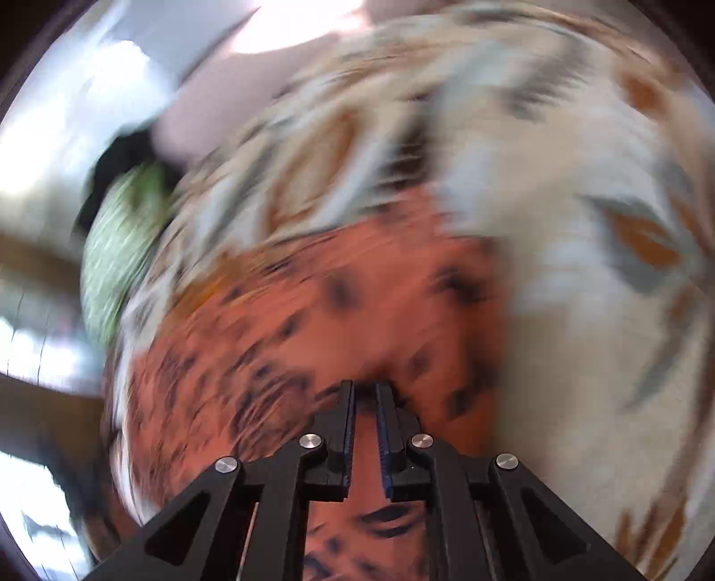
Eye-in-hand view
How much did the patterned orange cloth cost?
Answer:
I can't tell its price from the photo.
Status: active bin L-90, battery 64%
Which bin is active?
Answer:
The active bin is L-90.
Are the camera and the spot at [312, 272] separated by more than 30 centimetres? Write 1 for yes and 0 for no.
Answer:
0
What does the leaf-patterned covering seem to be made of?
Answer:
Fabric
Find the distance between the spot @ [313, 304] and the camera. Roughly is fine.
Answer:
16 centimetres
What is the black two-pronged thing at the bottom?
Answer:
It looks like a gripper with two fingers.
